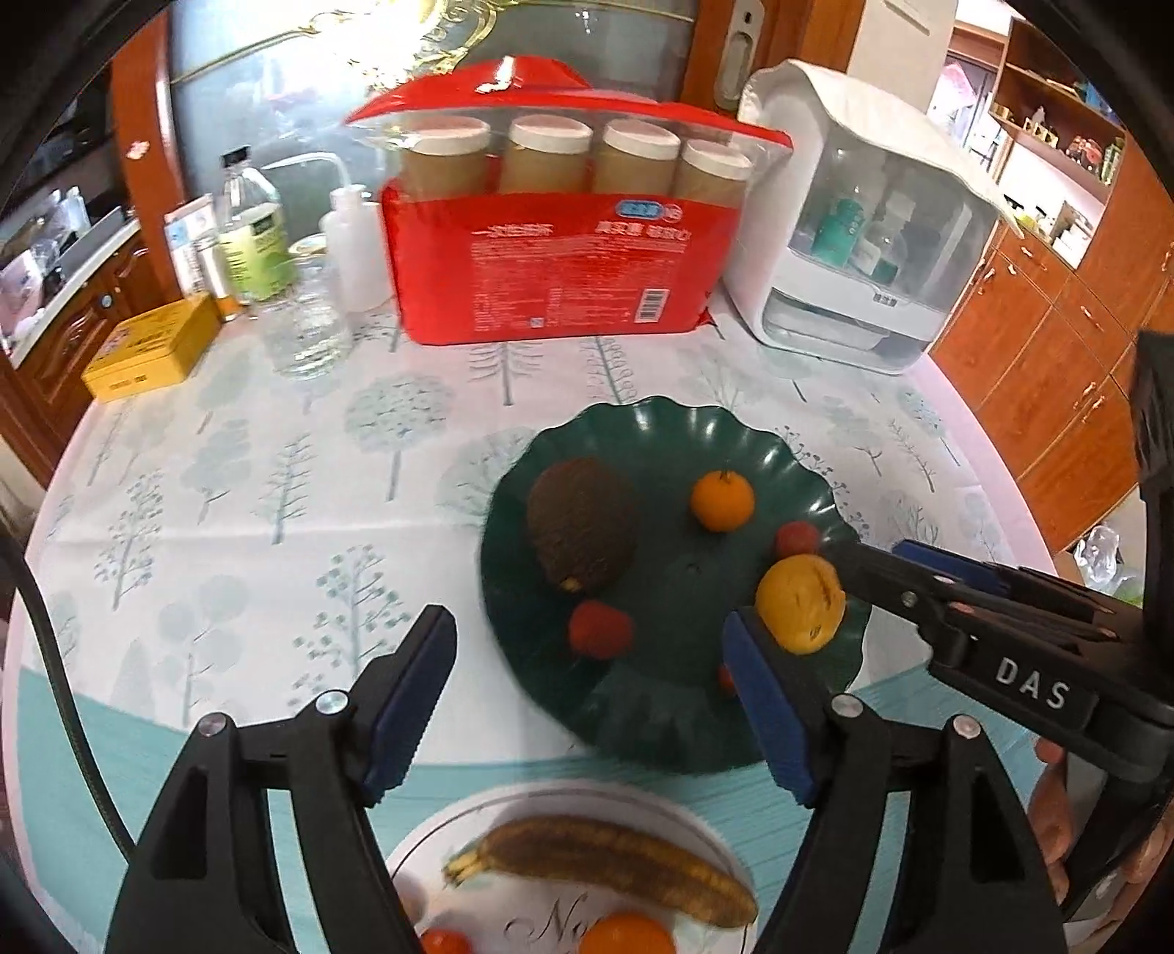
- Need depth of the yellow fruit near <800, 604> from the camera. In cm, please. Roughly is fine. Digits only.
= 21
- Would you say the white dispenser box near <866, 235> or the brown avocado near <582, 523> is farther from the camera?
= white dispenser box
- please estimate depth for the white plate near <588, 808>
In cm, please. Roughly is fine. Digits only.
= 19
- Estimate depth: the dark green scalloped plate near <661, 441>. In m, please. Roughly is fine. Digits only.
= 0.31
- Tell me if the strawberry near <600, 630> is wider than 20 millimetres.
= Yes
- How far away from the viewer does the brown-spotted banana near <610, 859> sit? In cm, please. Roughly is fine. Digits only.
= 15
